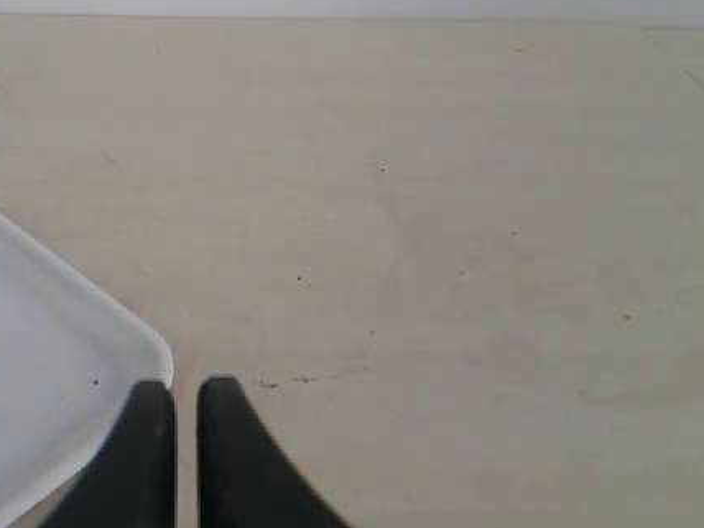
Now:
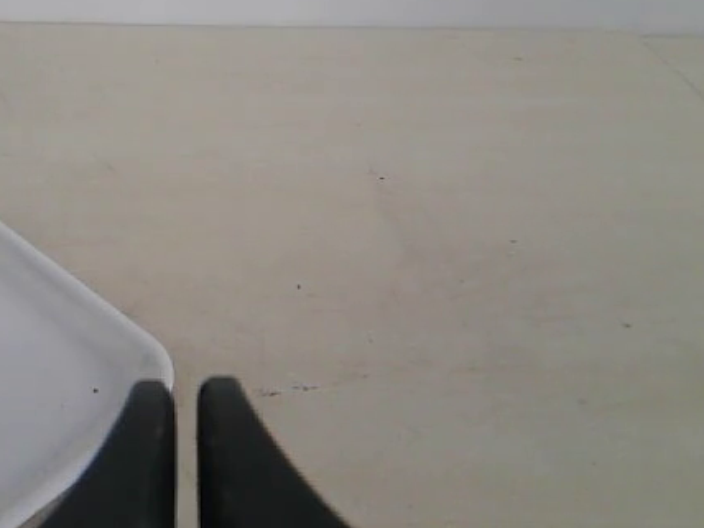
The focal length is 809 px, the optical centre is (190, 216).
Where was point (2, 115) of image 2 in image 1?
[2, 108]
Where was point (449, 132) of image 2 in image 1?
[450, 124]
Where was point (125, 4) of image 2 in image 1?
out of view
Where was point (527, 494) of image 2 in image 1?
[527, 485]
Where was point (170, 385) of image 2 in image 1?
[170, 381]
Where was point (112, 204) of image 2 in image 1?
[112, 196]
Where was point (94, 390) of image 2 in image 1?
[94, 382]
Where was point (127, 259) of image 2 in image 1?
[127, 251]
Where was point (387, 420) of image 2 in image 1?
[387, 411]
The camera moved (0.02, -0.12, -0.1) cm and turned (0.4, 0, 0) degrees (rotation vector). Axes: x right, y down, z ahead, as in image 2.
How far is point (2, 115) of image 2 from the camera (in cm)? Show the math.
Same point in image 1: (2, 108)
Lens distortion: small
Without the rotation = (2, 108) rotated by (-0.4, 0, 0) degrees = (2, 114)
Disparity in y = 114 − 115 = -1 px, too small to triangulate
Depth by eye ≈ 56.5 cm
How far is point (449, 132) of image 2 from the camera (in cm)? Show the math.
Same point in image 1: (450, 124)
Lens distortion: small
Without the rotation = (450, 124) rotated by (-0.4, 0, 0) degrees = (450, 130)
Disparity in y = 130 − 132 = -2 px, too small to triangulate
Depth by eye ≈ 56.5 cm
